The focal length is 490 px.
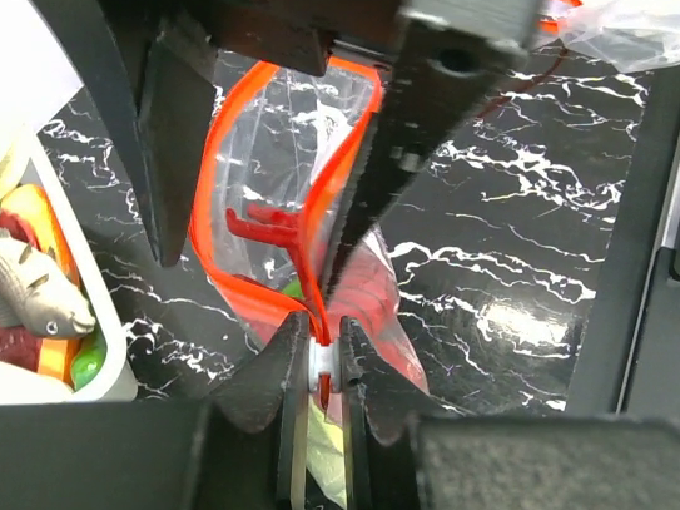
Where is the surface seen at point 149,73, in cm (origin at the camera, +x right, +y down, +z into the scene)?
(-4.7, -4.5, 12.0)

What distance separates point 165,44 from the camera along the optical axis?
0.123 m

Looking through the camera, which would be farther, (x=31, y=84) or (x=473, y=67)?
(x=31, y=84)

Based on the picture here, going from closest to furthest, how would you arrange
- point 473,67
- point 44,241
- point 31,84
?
point 473,67 < point 44,241 < point 31,84

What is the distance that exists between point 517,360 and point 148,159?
13.95 inches

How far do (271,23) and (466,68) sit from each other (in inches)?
2.51

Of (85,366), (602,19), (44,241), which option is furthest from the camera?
(602,19)

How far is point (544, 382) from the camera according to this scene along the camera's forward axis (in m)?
0.391

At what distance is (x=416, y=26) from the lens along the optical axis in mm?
78

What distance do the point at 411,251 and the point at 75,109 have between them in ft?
1.682

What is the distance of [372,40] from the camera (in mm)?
117

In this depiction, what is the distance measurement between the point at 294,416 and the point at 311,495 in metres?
0.315

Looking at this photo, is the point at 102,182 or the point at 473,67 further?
the point at 102,182

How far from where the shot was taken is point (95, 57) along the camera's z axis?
0.361 feet

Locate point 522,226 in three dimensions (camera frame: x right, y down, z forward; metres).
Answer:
(0.175, -0.028, 0.470)

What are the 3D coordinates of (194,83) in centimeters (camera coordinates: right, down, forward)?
(-4.4, -5.2, 14.7)

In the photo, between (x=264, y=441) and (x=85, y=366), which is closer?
(x=264, y=441)

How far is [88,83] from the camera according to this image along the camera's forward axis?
0.388 ft

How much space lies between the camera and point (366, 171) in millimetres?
121

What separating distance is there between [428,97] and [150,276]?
46.3 cm

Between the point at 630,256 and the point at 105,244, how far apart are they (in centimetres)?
52.8

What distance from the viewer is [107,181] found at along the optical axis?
58.4 centimetres

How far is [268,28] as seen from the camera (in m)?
0.130
